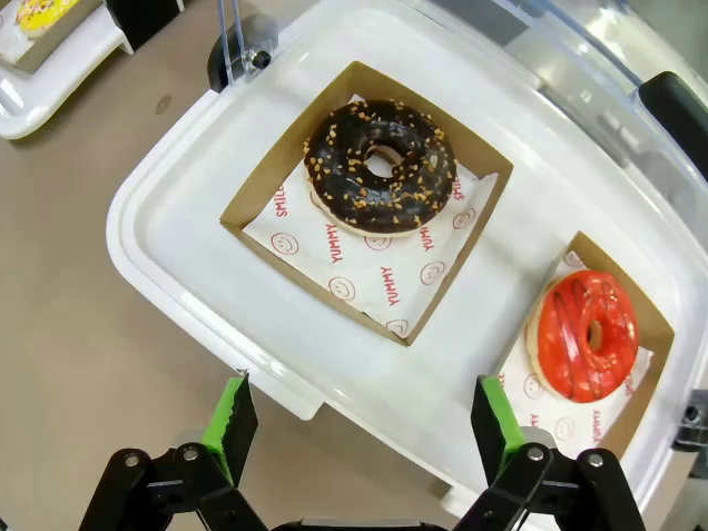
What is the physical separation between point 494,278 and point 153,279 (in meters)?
0.220

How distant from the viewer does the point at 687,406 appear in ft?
0.817

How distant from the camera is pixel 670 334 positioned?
9.74 inches

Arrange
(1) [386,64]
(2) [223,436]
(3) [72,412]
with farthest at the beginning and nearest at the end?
(1) [386,64]
(3) [72,412]
(2) [223,436]

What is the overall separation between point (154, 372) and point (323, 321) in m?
0.115

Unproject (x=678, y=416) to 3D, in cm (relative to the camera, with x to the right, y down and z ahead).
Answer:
(28.3, 13.0, 25.1)

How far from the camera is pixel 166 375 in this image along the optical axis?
0.230 meters

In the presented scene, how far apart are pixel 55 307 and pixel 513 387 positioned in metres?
0.323

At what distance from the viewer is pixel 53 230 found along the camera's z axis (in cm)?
23.5

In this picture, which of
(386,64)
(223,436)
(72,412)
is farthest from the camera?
(386,64)

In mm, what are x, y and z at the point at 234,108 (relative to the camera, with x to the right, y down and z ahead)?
(-81, -106, 250)

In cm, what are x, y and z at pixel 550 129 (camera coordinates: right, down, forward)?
(16.2, -11.3, 29.4)

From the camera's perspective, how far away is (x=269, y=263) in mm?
244

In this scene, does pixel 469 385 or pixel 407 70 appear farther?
pixel 407 70

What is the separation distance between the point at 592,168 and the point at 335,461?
0.304 metres

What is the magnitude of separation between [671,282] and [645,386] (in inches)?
4.49

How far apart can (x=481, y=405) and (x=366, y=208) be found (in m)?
0.133

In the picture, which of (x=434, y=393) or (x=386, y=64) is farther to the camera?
(x=386, y=64)

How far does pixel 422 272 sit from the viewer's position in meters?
0.258

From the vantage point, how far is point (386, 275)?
0.834 ft

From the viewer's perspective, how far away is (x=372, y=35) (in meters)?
0.291

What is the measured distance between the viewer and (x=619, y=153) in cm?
28.4

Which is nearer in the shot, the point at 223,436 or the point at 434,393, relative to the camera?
the point at 223,436
